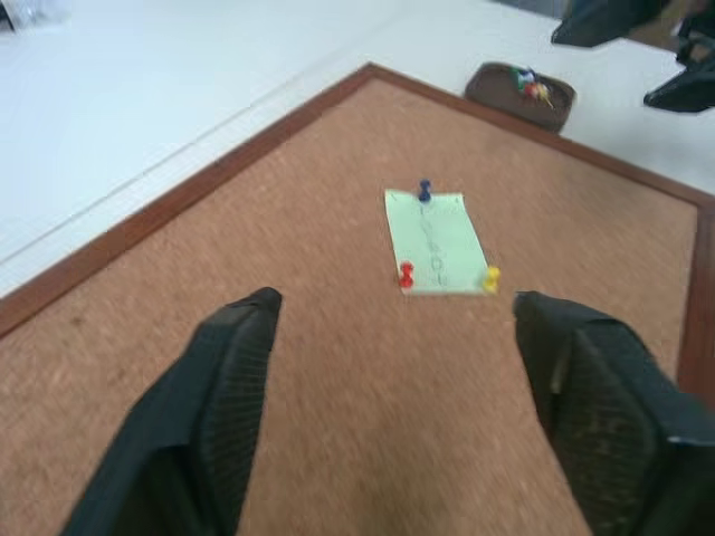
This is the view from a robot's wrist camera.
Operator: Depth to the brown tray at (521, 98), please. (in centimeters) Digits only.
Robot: 37.2
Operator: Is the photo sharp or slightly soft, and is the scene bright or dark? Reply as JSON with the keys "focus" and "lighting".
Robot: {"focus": "slightly soft", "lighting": "bright"}
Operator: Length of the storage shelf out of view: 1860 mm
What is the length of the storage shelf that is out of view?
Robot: The storage shelf is 1860 mm long.
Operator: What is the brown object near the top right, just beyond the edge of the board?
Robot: A small brown tray
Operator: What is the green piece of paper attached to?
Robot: The green paper is pinned to the brown cork board.
